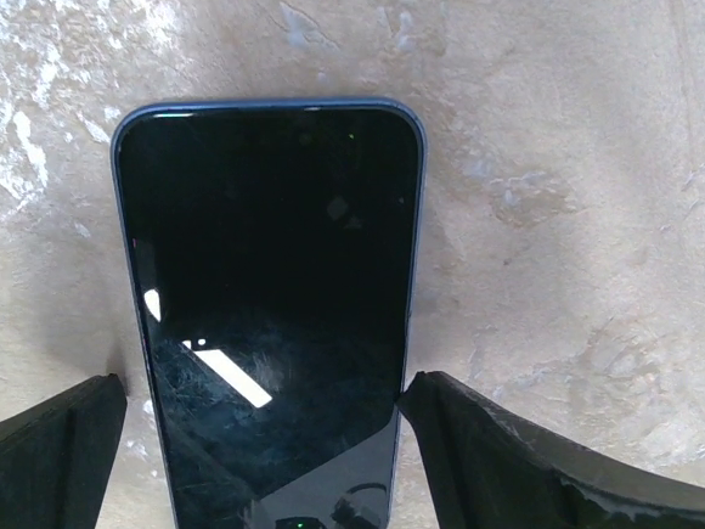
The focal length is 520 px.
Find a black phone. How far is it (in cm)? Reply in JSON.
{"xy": [269, 186], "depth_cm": 12.3}
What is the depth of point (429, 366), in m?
0.16
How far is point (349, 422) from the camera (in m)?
0.16
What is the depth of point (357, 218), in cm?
12.8
